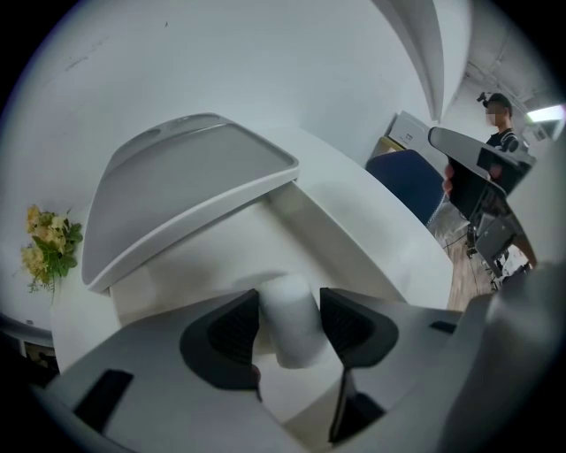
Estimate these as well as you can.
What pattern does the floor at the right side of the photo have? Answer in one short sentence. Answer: The floor has a light brown wood-plank look.
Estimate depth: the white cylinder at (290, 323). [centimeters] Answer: It's roughly 7.8 cm from the lens.
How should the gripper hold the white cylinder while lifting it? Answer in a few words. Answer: Firmly, without crushing it
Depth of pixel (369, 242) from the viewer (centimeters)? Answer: I'd estimate 17.4 cm.
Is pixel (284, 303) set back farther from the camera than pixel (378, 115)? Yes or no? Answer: no
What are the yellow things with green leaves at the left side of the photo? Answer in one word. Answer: Flowers
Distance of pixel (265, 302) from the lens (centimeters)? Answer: Roughly 8.5 cm from the viewpoint.
